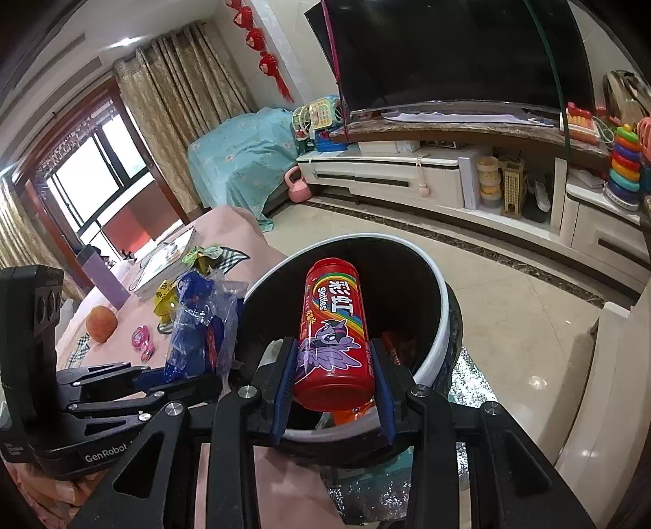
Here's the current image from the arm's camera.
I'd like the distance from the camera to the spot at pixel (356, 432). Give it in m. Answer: About 0.124 m
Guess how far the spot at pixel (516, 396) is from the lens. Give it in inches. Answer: About 17.6 in
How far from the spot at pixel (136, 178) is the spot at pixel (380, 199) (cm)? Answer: About 371.9 cm
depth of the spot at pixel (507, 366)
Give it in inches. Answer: About 20.2 in
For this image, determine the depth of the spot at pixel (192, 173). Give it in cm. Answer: About 194.3 cm
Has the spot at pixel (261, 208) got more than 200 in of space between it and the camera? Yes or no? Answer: No
